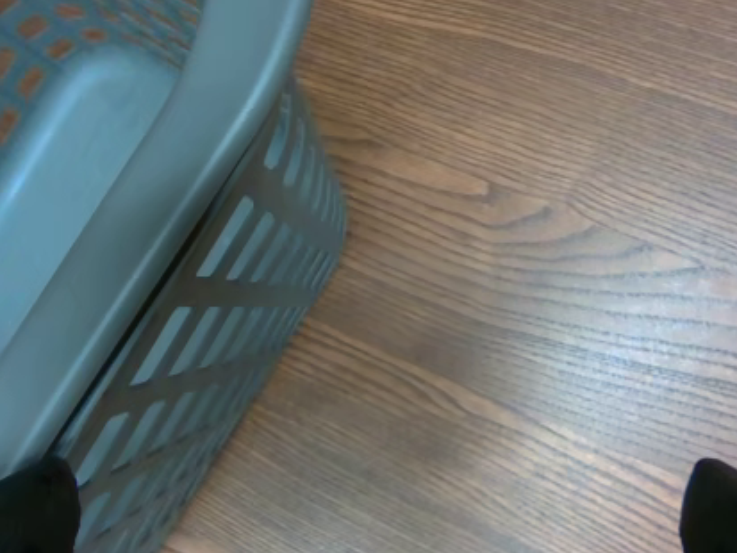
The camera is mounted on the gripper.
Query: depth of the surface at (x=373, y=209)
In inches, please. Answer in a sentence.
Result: In camera coordinates, the surface at (x=373, y=209) has a depth of 14.8 in.
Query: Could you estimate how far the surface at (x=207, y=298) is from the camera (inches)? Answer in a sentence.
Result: The camera sees the surface at (x=207, y=298) at a depth of 7.1 in.
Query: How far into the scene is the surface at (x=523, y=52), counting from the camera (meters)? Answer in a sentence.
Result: Seen from the camera, the surface at (x=523, y=52) lies at a depth of 0.370 m.
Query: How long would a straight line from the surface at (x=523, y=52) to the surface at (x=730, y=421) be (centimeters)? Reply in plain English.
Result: Straight-line distance, the surface at (x=523, y=52) to the surface at (x=730, y=421): 25.4 cm.
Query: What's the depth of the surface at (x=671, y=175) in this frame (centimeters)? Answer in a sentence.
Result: The depth of the surface at (x=671, y=175) is 34.6 cm.
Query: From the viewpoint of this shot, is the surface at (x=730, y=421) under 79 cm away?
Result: Yes
